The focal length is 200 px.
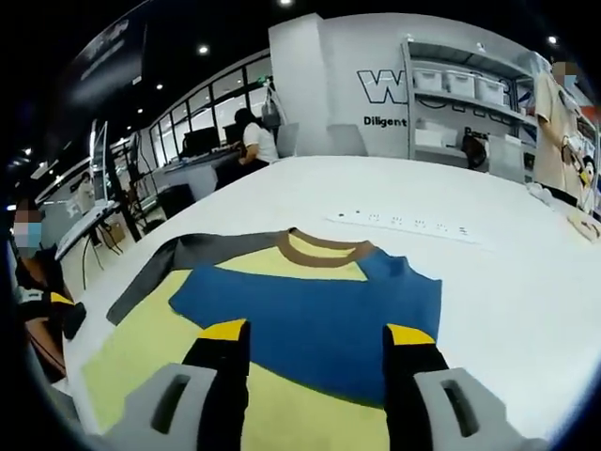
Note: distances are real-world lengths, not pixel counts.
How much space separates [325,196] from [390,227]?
0.164 m

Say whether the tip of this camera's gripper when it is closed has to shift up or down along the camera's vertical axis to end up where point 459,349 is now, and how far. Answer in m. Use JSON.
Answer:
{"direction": "down", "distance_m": 0.031}

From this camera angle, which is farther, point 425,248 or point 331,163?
point 331,163

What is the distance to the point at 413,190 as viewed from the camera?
29.7 cm

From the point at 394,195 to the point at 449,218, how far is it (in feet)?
0.342

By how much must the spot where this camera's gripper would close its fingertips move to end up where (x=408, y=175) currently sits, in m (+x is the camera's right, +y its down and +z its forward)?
(0.178, -0.174, 0.218)

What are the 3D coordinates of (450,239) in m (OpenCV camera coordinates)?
(0.161, 0.004, 0.190)

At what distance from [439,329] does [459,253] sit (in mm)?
94

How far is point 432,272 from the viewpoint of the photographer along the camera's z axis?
167 millimetres

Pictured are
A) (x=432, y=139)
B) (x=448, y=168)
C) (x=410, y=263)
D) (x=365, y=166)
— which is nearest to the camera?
(x=410, y=263)

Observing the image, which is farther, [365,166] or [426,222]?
[365,166]

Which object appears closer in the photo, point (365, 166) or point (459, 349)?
point (459, 349)

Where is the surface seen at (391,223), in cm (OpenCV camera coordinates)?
(10.5, -1.7, 24.9)

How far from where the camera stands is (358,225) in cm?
26.7

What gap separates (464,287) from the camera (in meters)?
0.138

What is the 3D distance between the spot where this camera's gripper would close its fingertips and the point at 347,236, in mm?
144

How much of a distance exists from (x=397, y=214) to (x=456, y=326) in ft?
0.578

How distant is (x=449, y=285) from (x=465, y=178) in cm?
25.1

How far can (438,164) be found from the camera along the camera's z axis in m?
0.347

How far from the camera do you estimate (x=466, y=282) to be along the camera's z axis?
0.141 m

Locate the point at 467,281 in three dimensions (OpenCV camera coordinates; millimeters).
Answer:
(147, 43, 141)

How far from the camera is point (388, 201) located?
29.4cm

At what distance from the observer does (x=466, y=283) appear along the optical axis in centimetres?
14.0

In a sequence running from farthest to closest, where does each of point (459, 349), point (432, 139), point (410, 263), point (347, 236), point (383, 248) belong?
point (432, 139) → point (347, 236) → point (383, 248) → point (410, 263) → point (459, 349)

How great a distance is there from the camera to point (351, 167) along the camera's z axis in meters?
0.468

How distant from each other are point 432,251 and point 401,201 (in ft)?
0.382
